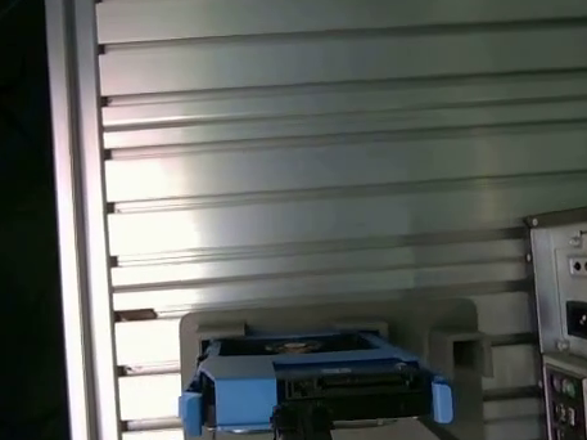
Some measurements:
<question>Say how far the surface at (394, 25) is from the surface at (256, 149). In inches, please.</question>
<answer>They're about 5.6 inches apart.</answer>
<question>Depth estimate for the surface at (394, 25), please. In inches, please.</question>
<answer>It's roughly 15.6 inches from the lens.</answer>
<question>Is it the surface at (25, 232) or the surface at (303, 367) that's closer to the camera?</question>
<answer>Looks like the surface at (303, 367).</answer>
